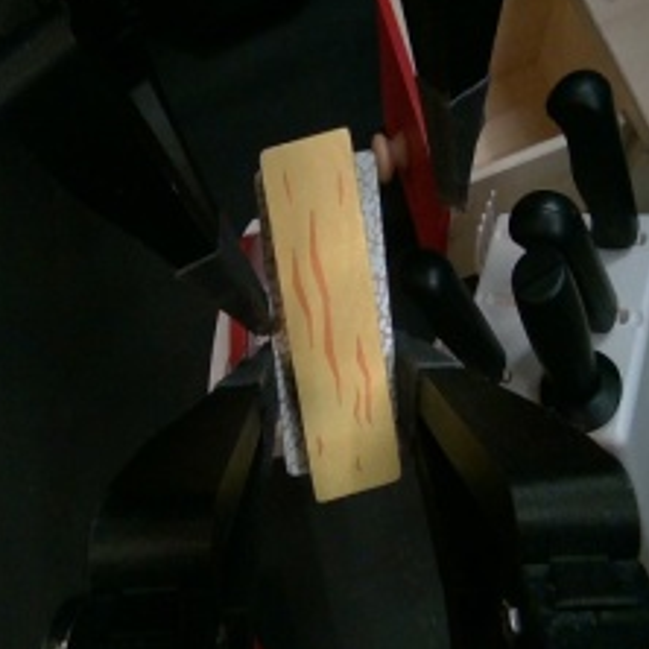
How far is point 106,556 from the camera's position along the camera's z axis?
70 mm

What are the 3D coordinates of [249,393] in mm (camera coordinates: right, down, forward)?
(-18, 12, 108)

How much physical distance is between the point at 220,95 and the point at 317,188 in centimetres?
28.2

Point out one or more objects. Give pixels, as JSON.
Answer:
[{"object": "egg sushi", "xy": [325, 308]}]

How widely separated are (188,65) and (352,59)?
13.6 cm

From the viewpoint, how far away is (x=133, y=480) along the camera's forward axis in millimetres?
78

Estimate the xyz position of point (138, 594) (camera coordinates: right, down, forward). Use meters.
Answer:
(-0.029, 0.031, 0.071)

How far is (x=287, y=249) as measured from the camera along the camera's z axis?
0.113m

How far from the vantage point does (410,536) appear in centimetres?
24.5

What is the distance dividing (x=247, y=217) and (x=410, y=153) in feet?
0.397

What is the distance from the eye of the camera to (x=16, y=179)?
0.355m

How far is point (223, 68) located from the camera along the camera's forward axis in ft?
1.204

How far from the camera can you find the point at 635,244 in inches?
6.16

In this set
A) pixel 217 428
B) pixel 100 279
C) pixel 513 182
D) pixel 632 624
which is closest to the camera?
pixel 632 624

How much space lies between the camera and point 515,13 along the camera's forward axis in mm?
276

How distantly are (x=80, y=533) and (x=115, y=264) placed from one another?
13.5cm

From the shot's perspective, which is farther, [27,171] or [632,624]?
[27,171]

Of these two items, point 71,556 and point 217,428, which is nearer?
point 217,428
